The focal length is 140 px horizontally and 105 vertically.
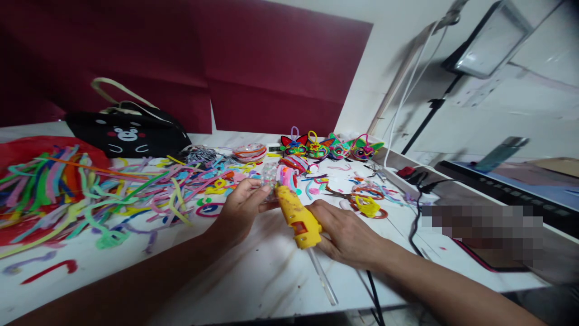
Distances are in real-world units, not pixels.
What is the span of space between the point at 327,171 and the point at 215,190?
13.74 inches

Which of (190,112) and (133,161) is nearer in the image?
(133,161)

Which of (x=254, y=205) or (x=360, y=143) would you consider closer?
(x=254, y=205)

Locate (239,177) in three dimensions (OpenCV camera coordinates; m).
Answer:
(-0.152, 0.046, 0.389)

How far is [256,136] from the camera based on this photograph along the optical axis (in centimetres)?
59.2

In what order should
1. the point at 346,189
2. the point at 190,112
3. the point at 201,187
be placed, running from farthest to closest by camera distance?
the point at 190,112, the point at 346,189, the point at 201,187

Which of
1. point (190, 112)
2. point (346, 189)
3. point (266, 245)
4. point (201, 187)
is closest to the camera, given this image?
point (266, 245)

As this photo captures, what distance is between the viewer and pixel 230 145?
2.012 ft

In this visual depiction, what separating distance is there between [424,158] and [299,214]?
1.053 meters

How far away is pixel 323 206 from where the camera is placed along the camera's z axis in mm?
199

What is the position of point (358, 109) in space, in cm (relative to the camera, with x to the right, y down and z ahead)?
(27.5, -32.0, 61.1)

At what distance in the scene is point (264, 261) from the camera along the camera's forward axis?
217 millimetres

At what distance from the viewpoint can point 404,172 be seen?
44.7 cm

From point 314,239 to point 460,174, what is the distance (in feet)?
3.864

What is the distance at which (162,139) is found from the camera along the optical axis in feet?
1.511

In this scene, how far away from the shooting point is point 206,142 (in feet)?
1.937

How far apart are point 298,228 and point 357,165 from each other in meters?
0.480

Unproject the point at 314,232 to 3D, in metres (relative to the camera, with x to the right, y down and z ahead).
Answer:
(0.024, 0.104, 0.166)

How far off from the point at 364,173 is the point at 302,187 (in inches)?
9.92

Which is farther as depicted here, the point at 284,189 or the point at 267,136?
the point at 267,136

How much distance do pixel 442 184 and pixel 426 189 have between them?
6.2 centimetres

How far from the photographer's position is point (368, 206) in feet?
1.034

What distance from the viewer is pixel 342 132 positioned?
675mm
